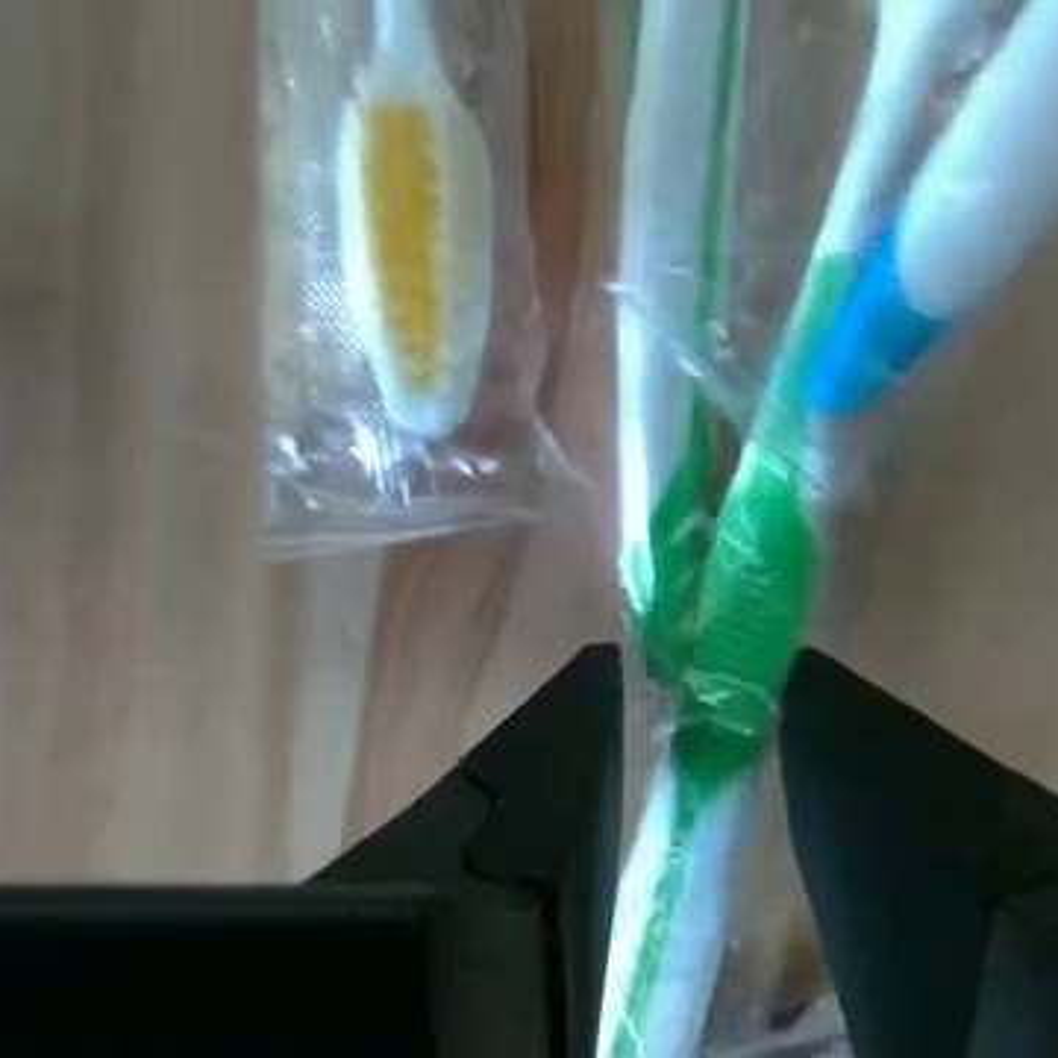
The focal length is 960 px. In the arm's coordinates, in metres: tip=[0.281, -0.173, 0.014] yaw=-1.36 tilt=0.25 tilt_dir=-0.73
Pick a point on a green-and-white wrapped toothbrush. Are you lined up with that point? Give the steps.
Green-and-white wrapped toothbrush: pixel (724, 601)
Spot straight below the gripper: (692, 701)
Offset right in the picture ≈ 0.004 m
Offset up in the picture ≈ 0.013 m
Picture right, in the arm's axes = (cos(yaw), sin(yaw)) = (cos(-1.36), sin(-1.36)) = (0.209, -0.978)
Picture up, in the arm's axes = (-sin(yaw), cos(yaw)) = (0.978, 0.209)
Move = offset right · picture right + offset up · picture up = 0.004 · (0.209, -0.978) + 0.013 · (0.978, 0.209) = (0.014, -0.001) m
Target = tip + move = (0.281, -0.173) + (0.014, -0.001) = (0.295, -0.174) m
Length of the move = √(0.014² + (-0.001)²) = 0.014 m
Lined up (within 0.02 m)? 0.014 < 0.02, so yes
